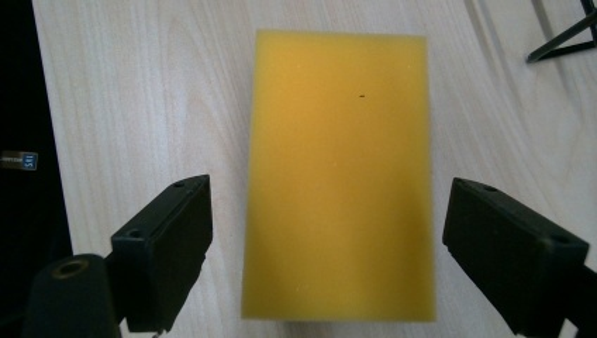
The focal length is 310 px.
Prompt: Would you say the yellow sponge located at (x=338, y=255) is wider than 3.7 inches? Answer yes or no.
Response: No.

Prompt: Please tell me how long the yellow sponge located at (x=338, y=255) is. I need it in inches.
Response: 4.2 inches.

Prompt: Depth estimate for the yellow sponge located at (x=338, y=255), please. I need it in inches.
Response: 4.3 inches.

